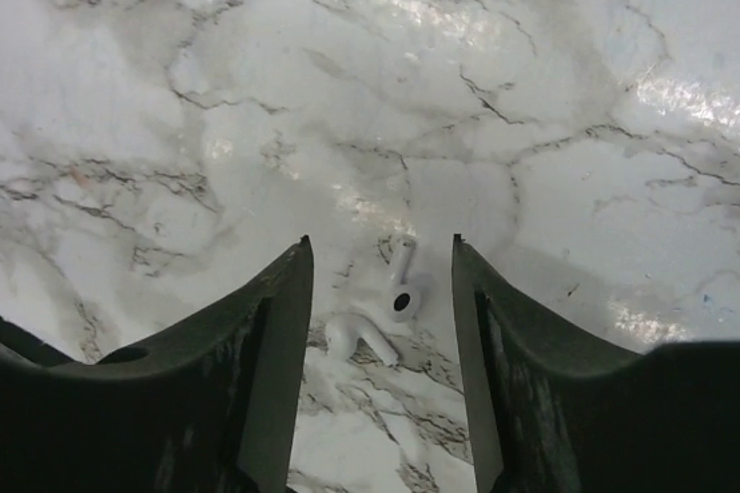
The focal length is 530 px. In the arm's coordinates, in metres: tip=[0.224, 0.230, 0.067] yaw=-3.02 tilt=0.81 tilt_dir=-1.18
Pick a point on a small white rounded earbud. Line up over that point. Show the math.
Small white rounded earbud: pixel (343, 329)
Spot straight below the gripper: (426, 225)
Error right in the picture ≈ -0.035 m
Error up in the picture ≈ -0.044 m
Picture right, in the arm's axes = (cos(yaw), sin(yaw)) = (cos(-3.02), sin(-3.02)) = (-0.993, -0.121)
Picture up, in the arm's axes = (-sin(yaw), cos(yaw)) = (0.121, -0.993)
Move = error right × picture right + error up × picture up = -0.035 × (-0.993, -0.121) + (-0.044) × (0.121, -0.993) = (0.029, 0.048) m
New position = tip + move = (0.224, 0.230) + (0.029, 0.048) = (0.253, 0.278) m
Distance to move = √(0.029² + 0.048²) = 0.056 m
Lined up before moving (within 0.02 m)? 0.056 ≥ 0.02, so no
